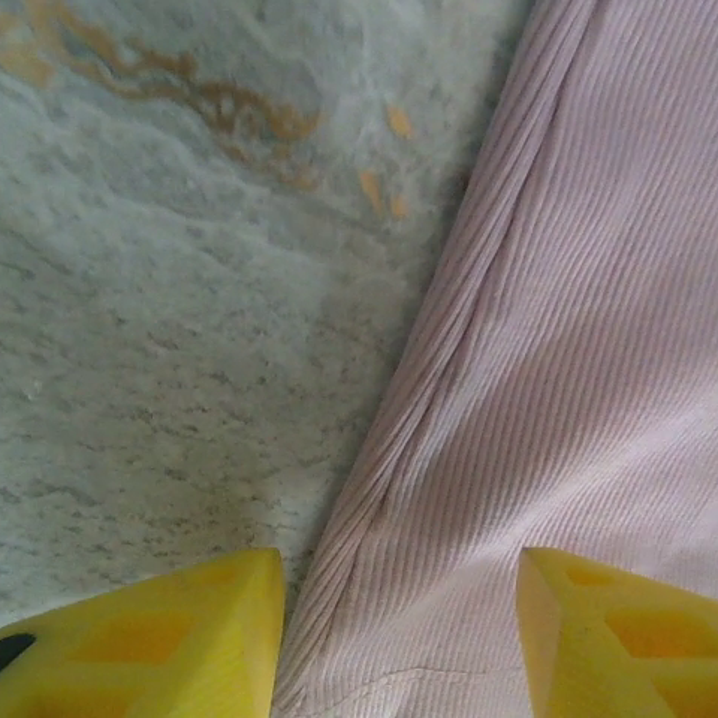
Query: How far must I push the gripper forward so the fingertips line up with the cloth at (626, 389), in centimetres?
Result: 2.2 centimetres
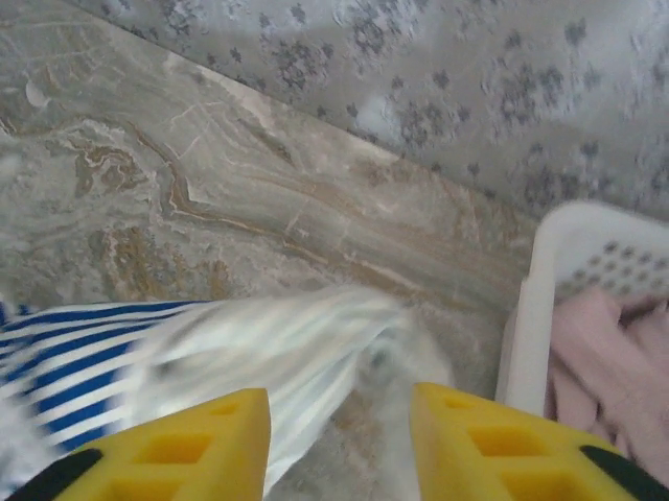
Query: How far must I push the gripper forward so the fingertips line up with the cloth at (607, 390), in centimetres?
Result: 10.9 centimetres
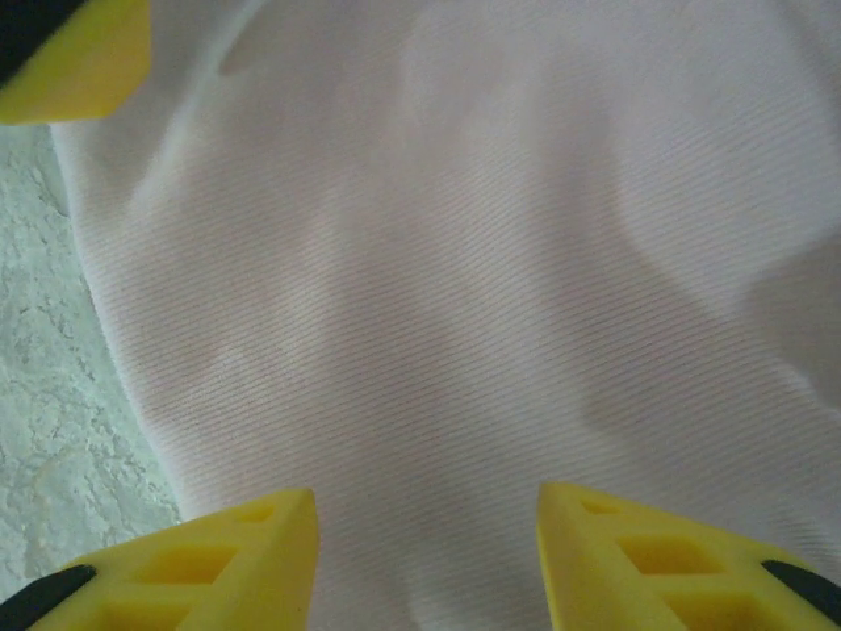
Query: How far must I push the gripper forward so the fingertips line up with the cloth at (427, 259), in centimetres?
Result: 6.3 centimetres
